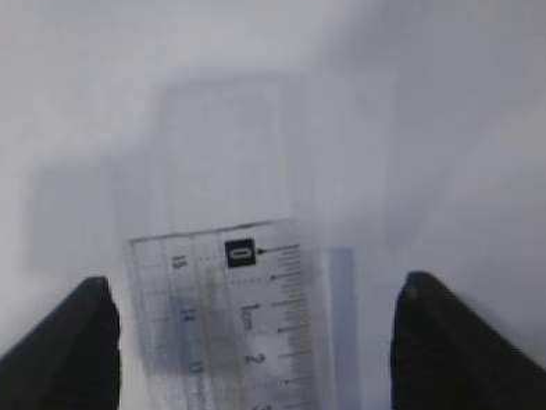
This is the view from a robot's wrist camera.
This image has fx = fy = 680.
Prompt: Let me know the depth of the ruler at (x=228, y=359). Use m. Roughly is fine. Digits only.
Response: 0.13

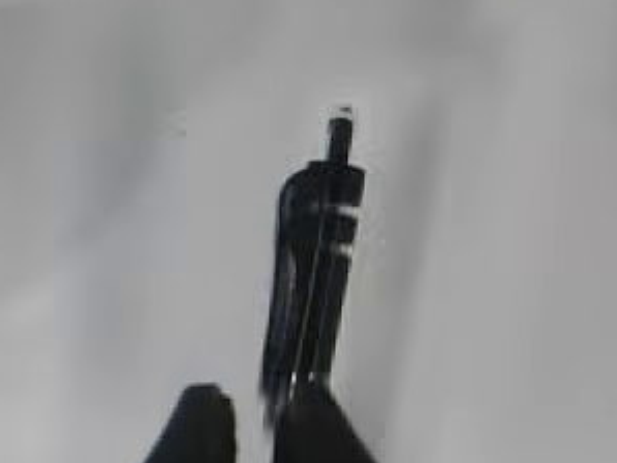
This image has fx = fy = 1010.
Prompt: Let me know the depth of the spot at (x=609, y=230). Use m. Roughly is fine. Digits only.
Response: 0.24

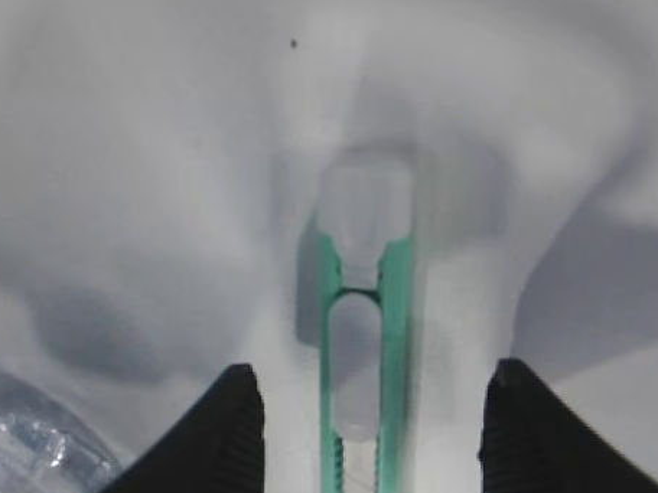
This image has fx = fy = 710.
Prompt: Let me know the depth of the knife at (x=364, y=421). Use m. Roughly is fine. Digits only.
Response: 0.13

